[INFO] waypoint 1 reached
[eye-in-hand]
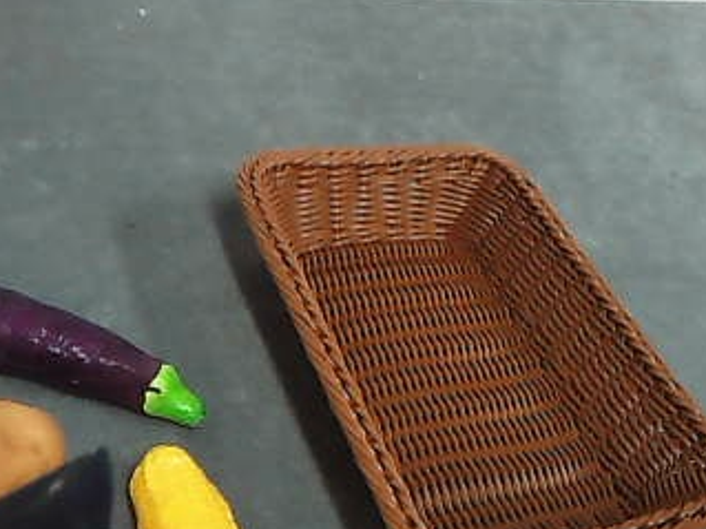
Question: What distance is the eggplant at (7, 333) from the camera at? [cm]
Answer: 49.1cm.

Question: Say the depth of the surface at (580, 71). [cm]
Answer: 91.8cm.

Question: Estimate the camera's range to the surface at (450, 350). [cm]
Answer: 59.2cm.

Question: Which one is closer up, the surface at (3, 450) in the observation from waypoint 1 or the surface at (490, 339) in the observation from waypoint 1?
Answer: The surface at (3, 450) in the observation from waypoint 1.

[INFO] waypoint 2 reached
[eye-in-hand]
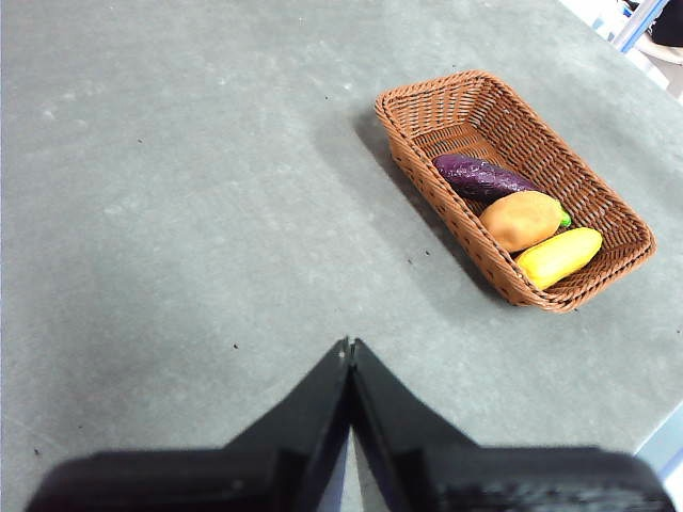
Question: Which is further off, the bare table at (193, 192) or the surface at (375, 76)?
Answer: The surface at (375, 76).

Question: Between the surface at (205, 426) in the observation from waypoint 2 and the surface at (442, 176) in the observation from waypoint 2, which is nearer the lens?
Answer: The surface at (205, 426) in the observation from waypoint 2.

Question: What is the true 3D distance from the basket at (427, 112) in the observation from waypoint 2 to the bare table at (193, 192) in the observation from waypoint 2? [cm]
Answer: 28.8cm.

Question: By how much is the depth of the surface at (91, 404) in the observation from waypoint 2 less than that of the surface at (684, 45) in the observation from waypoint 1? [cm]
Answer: 67.8cm.

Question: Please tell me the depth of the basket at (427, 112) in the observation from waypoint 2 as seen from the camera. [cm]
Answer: 57.8cm.

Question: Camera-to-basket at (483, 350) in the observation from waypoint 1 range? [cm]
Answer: 59.9cm.

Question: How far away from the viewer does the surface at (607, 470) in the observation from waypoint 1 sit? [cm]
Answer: 54.6cm.

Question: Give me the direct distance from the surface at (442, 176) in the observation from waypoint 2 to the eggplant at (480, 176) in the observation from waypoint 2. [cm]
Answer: 4.0cm.

